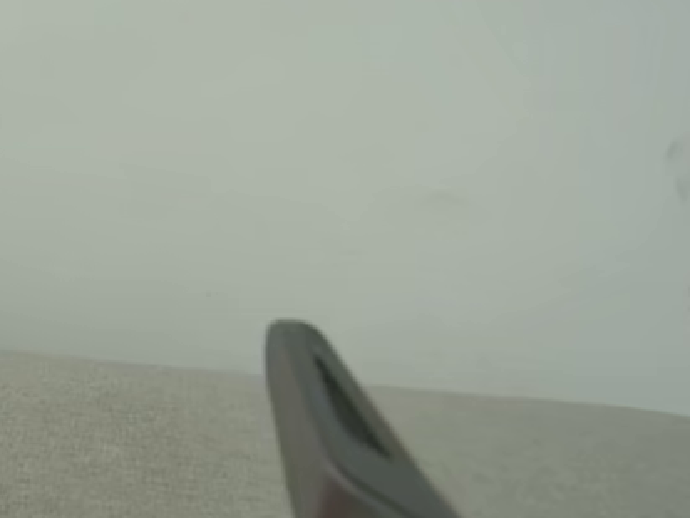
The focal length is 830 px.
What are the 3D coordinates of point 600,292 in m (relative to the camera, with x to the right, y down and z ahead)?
(0.186, 0.026, 0.706)

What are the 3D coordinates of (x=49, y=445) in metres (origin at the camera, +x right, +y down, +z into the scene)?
(-0.138, 0.089, 0.370)

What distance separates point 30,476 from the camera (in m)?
0.34

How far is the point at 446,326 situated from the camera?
27.46 inches

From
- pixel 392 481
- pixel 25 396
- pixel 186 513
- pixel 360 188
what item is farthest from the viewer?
pixel 360 188

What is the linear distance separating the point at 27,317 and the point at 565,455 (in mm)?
411

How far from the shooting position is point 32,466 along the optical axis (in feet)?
1.15

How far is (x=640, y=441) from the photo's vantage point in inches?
19.64

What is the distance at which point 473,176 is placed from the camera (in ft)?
2.17

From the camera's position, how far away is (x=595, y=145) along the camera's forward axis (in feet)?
2.19

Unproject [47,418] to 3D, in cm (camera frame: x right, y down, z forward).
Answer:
(-14.8, 8.1, 39.5)

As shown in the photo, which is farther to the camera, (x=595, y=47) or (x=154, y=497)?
(x=595, y=47)

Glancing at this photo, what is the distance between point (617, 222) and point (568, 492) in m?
0.31

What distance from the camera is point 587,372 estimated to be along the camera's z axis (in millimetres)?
728

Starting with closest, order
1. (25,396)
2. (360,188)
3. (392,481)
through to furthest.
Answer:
(392,481), (25,396), (360,188)

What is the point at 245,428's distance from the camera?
0.43 meters

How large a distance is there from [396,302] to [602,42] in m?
0.23

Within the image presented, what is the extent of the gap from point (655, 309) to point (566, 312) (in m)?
0.07

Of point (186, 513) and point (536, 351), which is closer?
point (186, 513)

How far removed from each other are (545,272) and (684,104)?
0.15 metres

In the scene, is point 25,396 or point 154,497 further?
point 25,396

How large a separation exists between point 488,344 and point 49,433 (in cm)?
41.2

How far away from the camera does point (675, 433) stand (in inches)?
20.69
